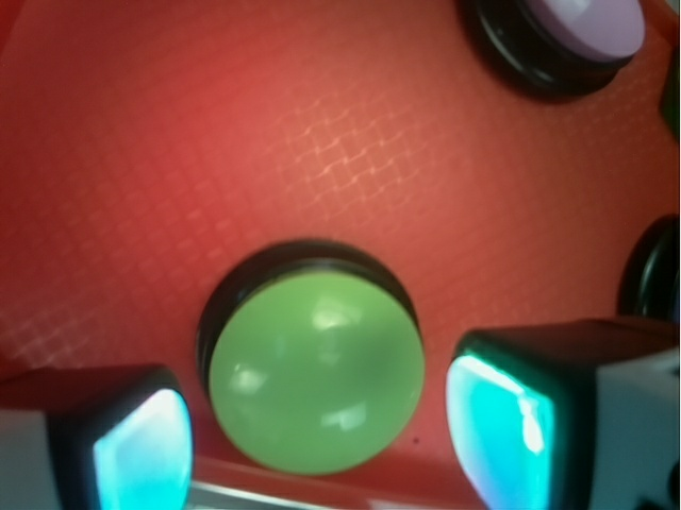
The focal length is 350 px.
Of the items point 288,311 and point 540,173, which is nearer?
point 288,311

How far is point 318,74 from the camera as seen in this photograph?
0.14m

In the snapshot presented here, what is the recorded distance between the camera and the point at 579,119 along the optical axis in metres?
0.15

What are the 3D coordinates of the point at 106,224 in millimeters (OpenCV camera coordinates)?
(-83, -14, 131)

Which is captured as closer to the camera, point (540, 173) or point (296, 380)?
point (296, 380)

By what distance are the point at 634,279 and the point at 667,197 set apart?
0.169 ft

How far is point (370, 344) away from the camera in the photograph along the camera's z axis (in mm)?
116

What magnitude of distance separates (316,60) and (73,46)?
0.308ft

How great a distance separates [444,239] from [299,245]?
0.06 m

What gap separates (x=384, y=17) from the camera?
13.8 centimetres

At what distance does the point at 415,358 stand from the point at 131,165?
0.415ft

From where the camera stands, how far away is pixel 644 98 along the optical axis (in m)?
0.16

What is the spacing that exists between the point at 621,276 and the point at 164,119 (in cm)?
22.2

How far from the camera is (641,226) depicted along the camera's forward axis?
164 mm

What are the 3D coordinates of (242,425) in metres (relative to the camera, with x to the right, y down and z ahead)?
(-0.027, 0.055, 0.115)

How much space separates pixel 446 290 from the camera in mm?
152

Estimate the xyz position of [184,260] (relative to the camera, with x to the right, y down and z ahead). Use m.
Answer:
(-0.054, 0.000, 0.136)

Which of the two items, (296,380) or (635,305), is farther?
(635,305)

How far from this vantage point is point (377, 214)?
14.5 cm

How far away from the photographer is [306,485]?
14.5 centimetres

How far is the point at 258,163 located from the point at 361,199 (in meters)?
0.04
